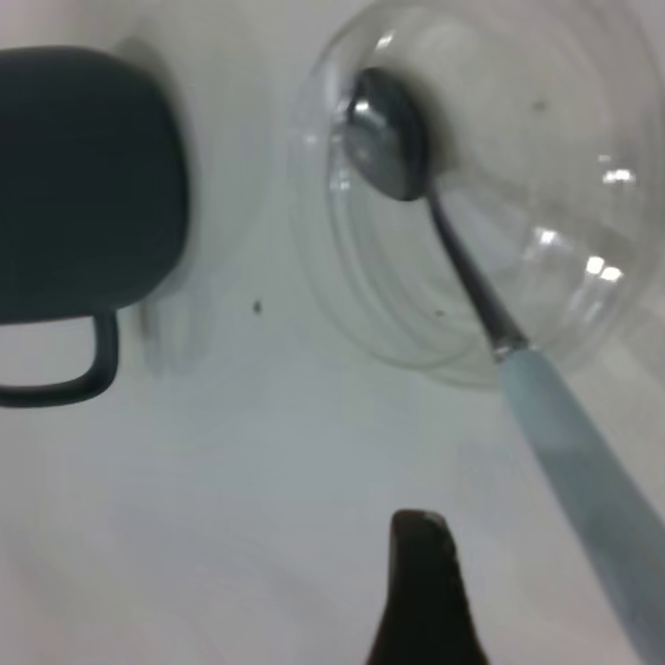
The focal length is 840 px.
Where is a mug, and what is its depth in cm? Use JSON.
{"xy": [25, 169], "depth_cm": 25.2}
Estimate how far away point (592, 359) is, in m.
0.169
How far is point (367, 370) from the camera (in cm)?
22.7
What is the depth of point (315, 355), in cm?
24.6
